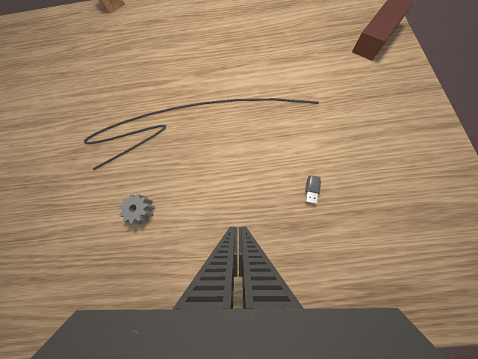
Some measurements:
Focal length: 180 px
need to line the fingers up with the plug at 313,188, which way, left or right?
right
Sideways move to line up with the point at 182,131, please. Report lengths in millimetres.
78 mm left
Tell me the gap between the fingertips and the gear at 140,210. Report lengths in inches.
5.2 in
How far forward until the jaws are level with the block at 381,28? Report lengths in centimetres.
15.0 cm
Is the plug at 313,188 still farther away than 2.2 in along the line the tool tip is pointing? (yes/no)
yes
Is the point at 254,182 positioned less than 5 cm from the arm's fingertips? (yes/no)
no
